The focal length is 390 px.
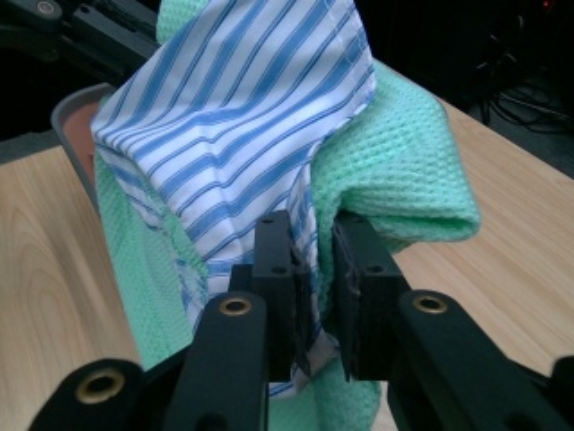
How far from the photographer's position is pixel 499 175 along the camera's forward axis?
40.4 centimetres

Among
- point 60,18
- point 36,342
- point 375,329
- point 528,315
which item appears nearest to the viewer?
point 375,329

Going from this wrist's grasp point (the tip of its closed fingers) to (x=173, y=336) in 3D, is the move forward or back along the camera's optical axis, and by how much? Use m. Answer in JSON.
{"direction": "forward", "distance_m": 0.053}

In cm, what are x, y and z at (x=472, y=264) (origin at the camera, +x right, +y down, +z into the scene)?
(15.4, 4.1, 32.7)

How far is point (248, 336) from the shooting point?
2.39 inches

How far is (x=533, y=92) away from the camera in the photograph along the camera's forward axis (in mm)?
1791

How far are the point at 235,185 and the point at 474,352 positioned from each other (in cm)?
7.5

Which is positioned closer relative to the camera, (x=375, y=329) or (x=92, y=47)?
(x=375, y=329)

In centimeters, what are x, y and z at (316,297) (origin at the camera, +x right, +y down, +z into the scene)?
(0.7, 1.9, 9.1)

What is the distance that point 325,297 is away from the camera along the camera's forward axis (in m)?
0.09

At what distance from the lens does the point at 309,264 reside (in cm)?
9.1

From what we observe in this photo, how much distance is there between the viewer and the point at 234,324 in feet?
0.21

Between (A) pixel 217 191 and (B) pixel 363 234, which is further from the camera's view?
(A) pixel 217 191

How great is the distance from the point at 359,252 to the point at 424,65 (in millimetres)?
1657

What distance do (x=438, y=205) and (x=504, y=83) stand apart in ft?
6.43

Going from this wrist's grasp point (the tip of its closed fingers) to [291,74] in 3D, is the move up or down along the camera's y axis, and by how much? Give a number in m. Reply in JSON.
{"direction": "up", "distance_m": 0.048}

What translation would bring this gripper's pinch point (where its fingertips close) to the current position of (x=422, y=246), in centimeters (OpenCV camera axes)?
(11.0, 2.0, 22.4)

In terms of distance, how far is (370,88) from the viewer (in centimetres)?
10.3

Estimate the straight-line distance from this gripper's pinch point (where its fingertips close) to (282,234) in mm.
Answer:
24

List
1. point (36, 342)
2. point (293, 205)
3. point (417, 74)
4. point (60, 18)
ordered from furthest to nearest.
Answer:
point (417, 74)
point (36, 342)
point (60, 18)
point (293, 205)

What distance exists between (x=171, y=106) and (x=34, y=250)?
255 mm

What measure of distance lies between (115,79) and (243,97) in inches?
2.04

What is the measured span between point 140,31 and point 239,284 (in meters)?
0.11

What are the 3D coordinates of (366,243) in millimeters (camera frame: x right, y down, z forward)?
(17, 6, 86)

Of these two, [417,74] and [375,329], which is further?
[417,74]

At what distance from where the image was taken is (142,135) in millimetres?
130

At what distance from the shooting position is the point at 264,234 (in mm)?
90
